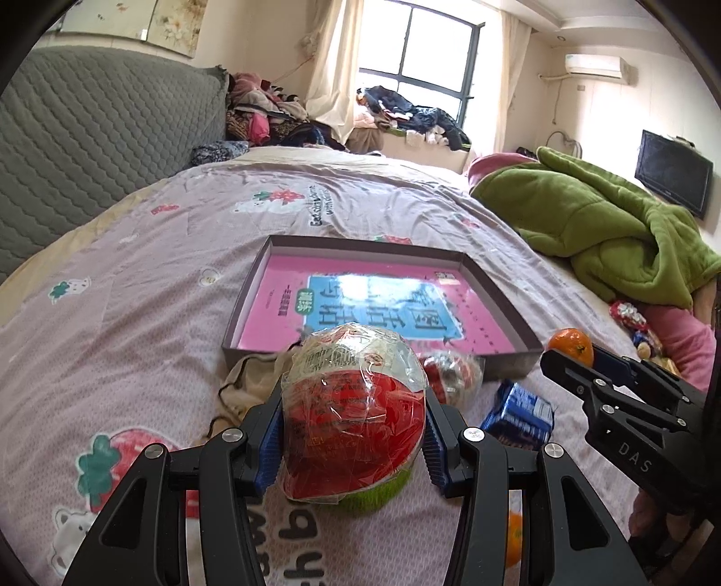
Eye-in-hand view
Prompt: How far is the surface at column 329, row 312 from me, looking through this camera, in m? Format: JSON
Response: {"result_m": 0.293}

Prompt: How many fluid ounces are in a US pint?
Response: 16 fluid ounces

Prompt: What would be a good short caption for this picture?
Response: Black grippers over a cluttered bed

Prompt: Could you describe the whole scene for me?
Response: This is a bright bedroom seen from just above a bed, with black grippers reaching in from the bottom and right. Small items and a shallow box lie on the printed sheet, and a green blanket is heaped on the right. Clothes are piled near the window, and a TV and an air conditioner are on the far wall.

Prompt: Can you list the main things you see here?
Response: There's a bed with printed sheets, a shallow box, a red item in clear wrapping, a blue packet, oranges, a green blanket, piles of clothes, a TV and black grippers.

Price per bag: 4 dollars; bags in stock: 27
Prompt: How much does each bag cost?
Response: 4 dollars

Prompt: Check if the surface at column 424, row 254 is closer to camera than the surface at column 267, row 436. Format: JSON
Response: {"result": false}

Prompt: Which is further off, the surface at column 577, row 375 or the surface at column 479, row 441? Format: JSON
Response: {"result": "surface at column 577, row 375"}

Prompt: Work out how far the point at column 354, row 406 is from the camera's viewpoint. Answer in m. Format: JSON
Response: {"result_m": 0.077}

